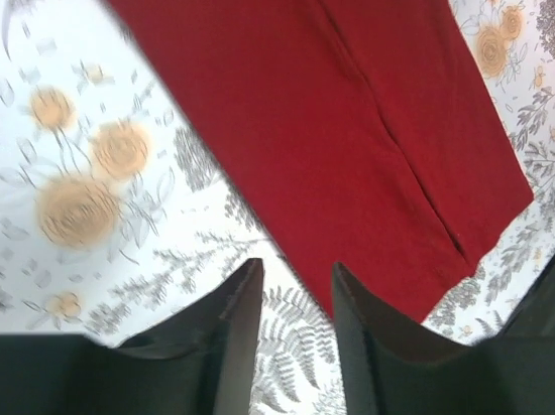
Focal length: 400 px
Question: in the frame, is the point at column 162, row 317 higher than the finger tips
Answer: No

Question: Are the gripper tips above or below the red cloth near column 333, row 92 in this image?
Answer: Below

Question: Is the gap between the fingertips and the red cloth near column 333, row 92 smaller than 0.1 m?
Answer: No

